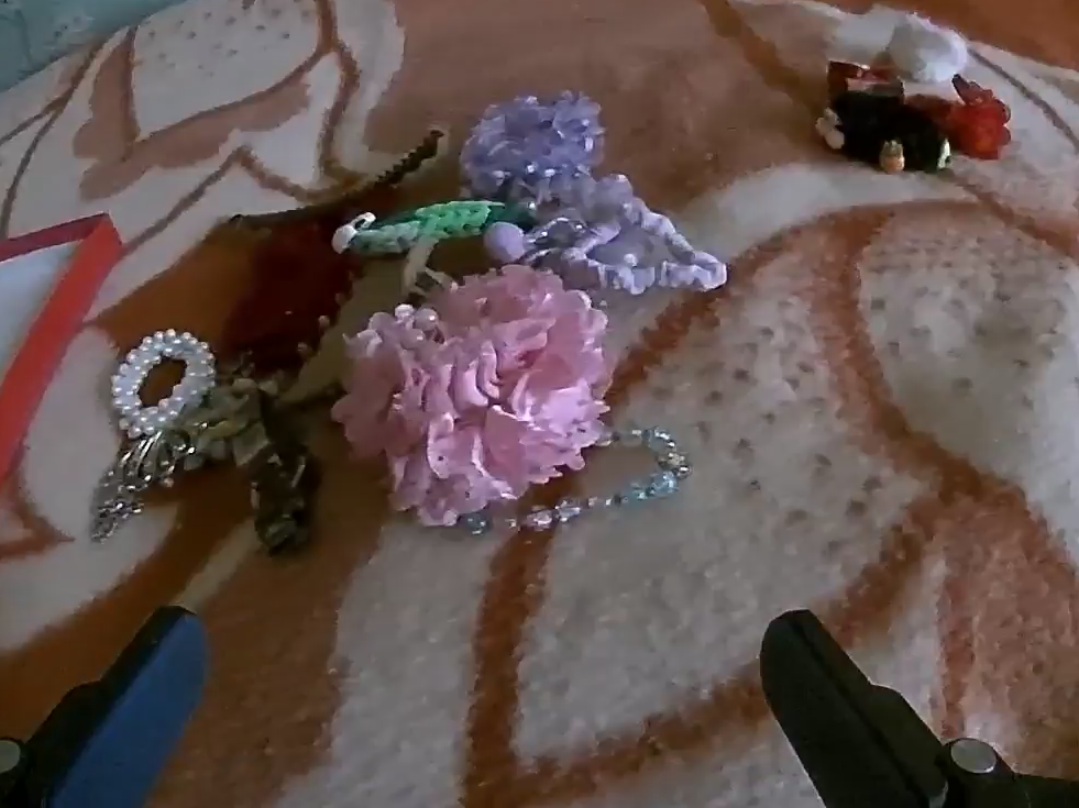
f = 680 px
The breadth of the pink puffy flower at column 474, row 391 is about 8.4 centimeters.
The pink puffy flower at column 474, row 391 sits 19.1 centimeters from the camera.
